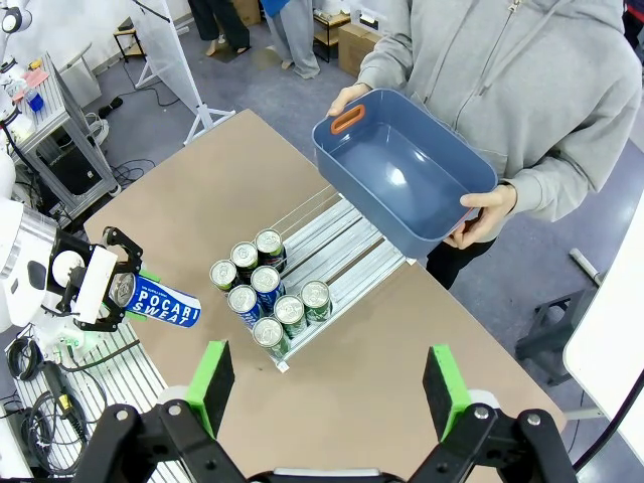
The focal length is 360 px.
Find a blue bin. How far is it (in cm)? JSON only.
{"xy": [385, 153], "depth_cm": 66.6}
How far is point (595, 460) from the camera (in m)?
1.022
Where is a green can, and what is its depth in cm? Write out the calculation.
Location: (269, 336)
Endpoints: (264, 347), (281, 325)
Apparent size = √((281 − 264)² + (347 − 325)²) = 28 px
Physical size ≈ 4.8 cm
Depth = focal length × physical size / apparent size = 360 × 4.8 / 28 = 61.7 cm
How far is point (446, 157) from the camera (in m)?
0.609
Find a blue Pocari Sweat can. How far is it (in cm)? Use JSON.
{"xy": [137, 294], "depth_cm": 42.8}
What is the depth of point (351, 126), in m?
0.647
